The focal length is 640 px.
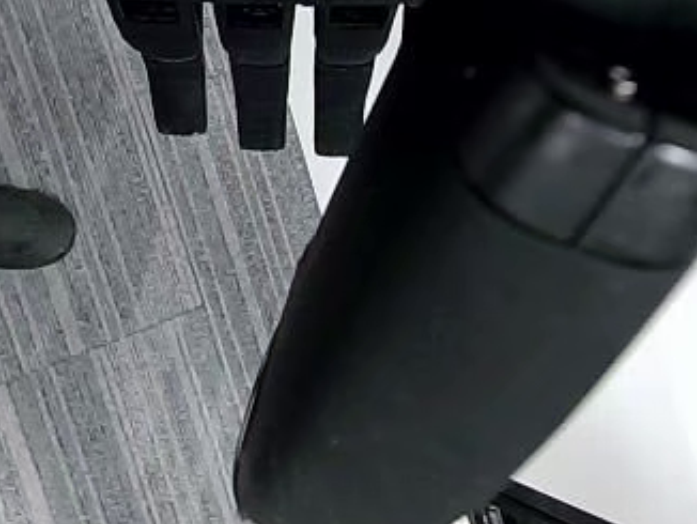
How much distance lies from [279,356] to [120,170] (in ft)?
1.753

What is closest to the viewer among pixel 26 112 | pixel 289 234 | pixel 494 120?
pixel 494 120

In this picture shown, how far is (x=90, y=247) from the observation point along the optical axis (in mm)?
549

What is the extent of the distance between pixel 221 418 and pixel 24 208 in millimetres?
260

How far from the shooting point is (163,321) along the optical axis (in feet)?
1.908

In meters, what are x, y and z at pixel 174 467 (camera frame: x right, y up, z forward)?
(-0.157, -0.185, 0.590)

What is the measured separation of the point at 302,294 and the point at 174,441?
0.569m

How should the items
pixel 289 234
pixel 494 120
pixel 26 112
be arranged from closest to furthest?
1. pixel 494 120
2. pixel 26 112
3. pixel 289 234

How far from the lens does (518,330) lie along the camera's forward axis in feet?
0.182

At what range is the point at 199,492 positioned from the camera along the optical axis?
1.976 feet

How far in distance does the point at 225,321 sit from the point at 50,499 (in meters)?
0.205

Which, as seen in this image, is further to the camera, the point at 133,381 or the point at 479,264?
the point at 133,381

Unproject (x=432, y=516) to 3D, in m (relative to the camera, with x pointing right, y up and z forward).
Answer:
(0.009, -0.028, 0.074)

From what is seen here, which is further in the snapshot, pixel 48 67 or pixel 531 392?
pixel 48 67

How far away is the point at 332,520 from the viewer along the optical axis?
0.078 meters

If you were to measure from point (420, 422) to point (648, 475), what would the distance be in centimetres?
41.2

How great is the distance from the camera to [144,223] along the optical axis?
570 mm

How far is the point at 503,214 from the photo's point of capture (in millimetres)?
49

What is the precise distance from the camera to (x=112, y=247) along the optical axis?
1.828 feet

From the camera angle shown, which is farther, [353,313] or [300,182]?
[300,182]

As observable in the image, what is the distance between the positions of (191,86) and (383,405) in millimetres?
104

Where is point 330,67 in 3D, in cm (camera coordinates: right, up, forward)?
(-0.4, 4.4, 14.2)

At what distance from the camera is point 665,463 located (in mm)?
404
